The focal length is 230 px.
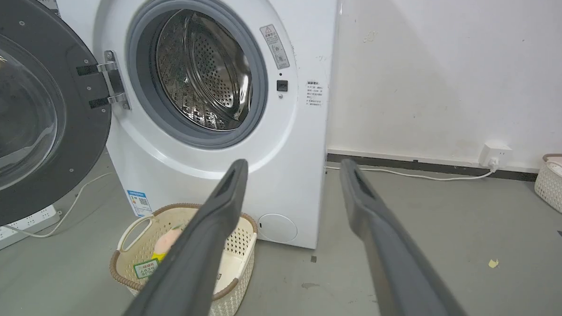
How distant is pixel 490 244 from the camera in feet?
2.229

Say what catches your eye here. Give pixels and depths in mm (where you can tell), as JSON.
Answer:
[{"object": "machine", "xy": [289, 141], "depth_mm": 502}, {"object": "power strip", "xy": [21, 224]}]

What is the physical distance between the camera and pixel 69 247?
2.367ft

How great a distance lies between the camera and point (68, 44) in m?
0.449

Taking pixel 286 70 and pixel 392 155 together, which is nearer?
pixel 286 70

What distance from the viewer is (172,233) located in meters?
0.555

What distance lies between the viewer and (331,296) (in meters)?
0.577

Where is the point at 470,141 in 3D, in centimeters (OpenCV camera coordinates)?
(78.1, -6.7, 91.5)

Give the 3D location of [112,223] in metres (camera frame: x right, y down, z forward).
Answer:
(-0.585, 0.227, 0.807)

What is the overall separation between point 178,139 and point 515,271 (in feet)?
3.227

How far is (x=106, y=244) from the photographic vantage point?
72.9cm

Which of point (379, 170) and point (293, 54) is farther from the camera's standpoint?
point (379, 170)

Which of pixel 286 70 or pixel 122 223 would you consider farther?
pixel 122 223

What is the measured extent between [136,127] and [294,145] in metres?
0.426

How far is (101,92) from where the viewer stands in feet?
1.718

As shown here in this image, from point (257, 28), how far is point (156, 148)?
0.416 m

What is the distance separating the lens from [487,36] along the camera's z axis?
2.395 feet

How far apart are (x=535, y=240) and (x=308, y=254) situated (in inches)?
28.53
